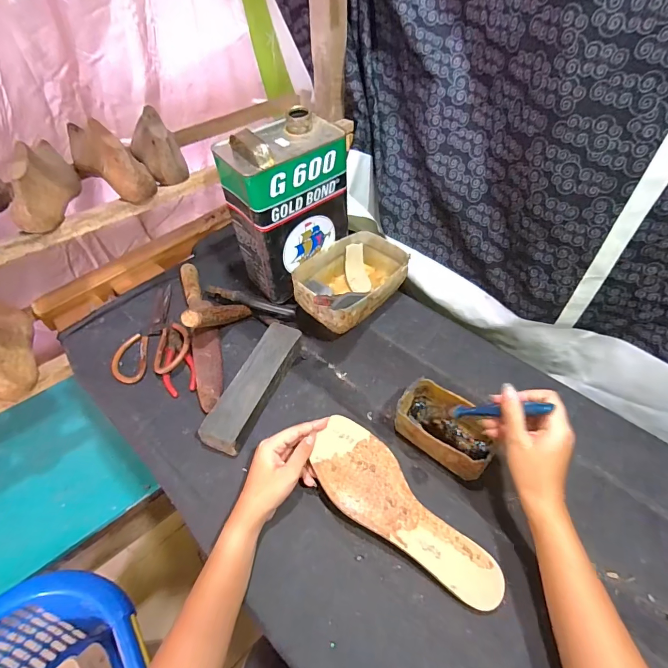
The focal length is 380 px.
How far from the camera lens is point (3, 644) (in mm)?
625

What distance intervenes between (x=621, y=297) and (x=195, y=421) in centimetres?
65.8

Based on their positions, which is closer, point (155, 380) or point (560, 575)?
point (560, 575)

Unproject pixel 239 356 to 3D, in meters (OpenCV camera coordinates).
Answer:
(-0.145, 0.034, 0.589)

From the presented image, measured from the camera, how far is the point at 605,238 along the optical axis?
54.0 centimetres

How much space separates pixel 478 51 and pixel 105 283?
71.5 cm

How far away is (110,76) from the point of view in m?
0.863

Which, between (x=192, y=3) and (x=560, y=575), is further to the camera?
(x=192, y=3)

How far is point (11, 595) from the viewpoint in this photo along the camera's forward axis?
60.4cm

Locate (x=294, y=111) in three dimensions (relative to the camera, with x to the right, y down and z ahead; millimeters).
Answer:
(-54, -308, 532)

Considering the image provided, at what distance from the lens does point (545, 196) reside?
0.556m

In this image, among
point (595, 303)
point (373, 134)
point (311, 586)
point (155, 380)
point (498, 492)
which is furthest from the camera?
point (373, 134)

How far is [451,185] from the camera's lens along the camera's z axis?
689 mm

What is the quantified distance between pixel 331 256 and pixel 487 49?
37.5 cm

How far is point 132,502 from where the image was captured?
2.324ft

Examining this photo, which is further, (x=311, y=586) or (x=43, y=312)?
(x=43, y=312)

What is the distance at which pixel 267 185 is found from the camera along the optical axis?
1.622ft

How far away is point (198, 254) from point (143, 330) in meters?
0.189

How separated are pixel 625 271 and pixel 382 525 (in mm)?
507

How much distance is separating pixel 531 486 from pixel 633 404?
48.4 cm

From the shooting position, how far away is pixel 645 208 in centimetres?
49.9

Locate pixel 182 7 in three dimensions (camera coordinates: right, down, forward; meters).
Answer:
(-0.334, -0.720, 0.847)

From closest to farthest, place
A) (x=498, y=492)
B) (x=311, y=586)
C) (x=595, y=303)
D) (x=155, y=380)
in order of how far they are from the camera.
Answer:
(x=311, y=586), (x=498, y=492), (x=155, y=380), (x=595, y=303)
